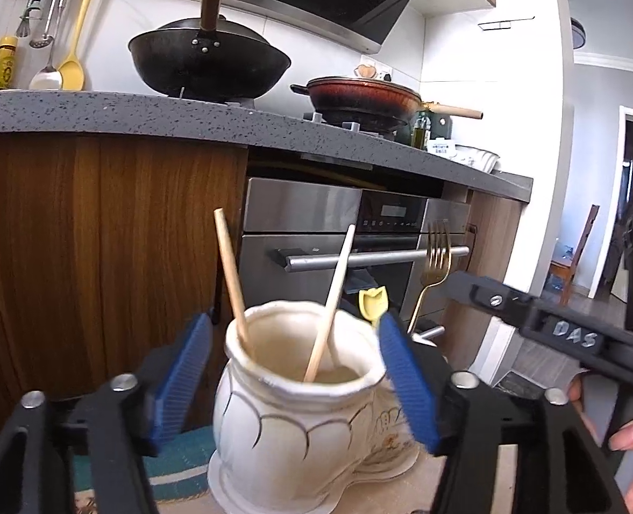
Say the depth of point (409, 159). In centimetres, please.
about 53.6 cm
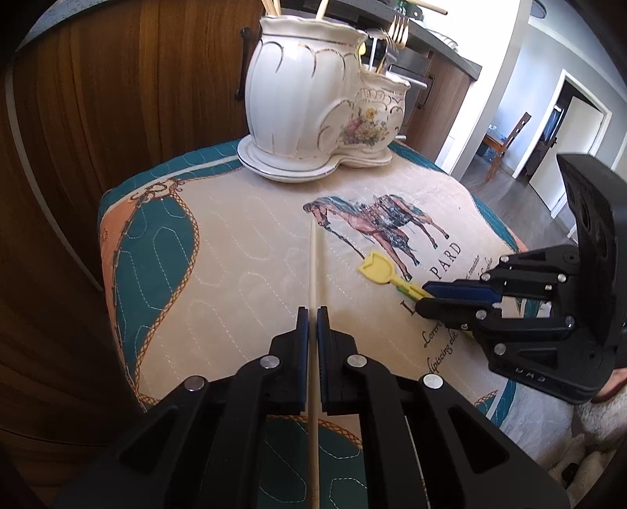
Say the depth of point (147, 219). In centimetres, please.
about 15.8 cm
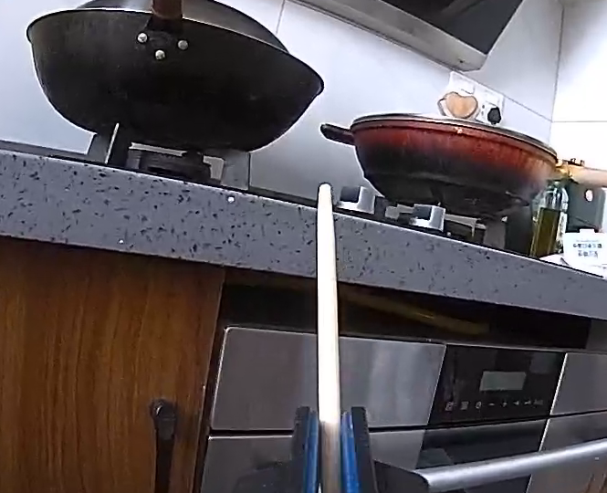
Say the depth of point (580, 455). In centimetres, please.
about 52.5 cm
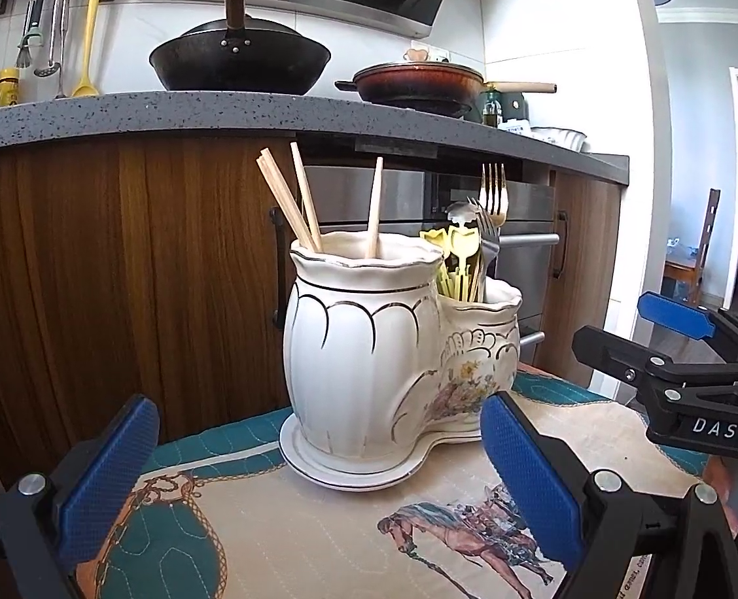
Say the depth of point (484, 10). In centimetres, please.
about 124.7 cm
